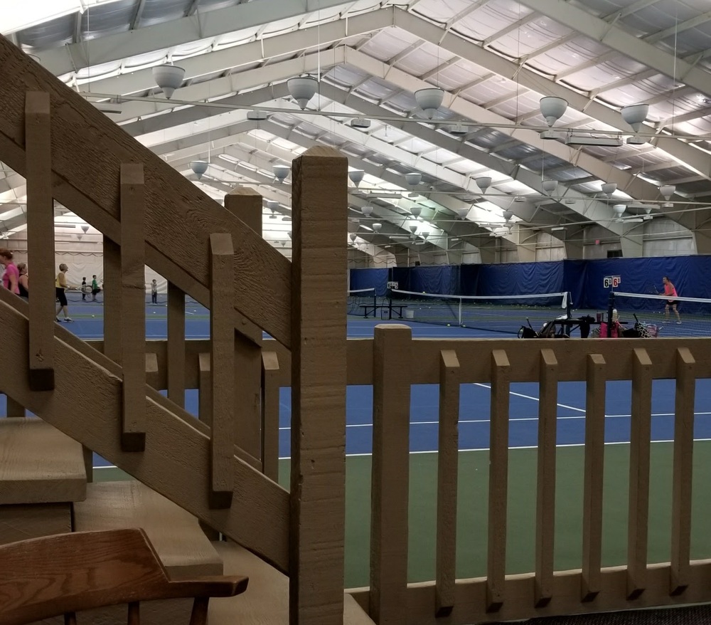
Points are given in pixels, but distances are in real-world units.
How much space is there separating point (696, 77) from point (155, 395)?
1685cm

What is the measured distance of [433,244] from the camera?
45906 mm

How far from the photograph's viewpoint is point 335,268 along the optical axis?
66.0 inches

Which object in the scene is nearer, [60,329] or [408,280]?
[60,329]

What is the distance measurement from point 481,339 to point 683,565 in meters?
1.14

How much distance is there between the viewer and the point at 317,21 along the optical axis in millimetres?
18391

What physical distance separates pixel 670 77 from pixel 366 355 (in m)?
16.9

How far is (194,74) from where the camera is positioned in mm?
17078

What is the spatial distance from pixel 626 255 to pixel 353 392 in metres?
26.4

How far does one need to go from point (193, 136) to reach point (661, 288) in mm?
17305

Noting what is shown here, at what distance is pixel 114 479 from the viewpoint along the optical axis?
16.1 ft

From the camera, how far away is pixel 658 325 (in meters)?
19.0

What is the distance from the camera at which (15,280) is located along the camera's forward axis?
529 inches

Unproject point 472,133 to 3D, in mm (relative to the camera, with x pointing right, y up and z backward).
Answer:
(3717, 5682, -23906)

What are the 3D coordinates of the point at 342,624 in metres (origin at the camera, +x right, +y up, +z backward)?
(-0.03, -0.73, -1.76)

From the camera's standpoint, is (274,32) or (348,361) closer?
(348,361)

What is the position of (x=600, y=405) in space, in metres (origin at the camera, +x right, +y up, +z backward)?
(0.84, -0.32, -2.58)

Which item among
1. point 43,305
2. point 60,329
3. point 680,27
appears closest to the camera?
point 43,305

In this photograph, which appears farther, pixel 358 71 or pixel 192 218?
pixel 358 71

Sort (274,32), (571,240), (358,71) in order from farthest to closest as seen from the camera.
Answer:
(571,240) > (358,71) > (274,32)

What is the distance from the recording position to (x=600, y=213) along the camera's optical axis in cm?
3106

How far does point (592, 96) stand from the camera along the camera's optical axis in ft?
63.1

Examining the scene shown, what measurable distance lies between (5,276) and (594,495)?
513 inches
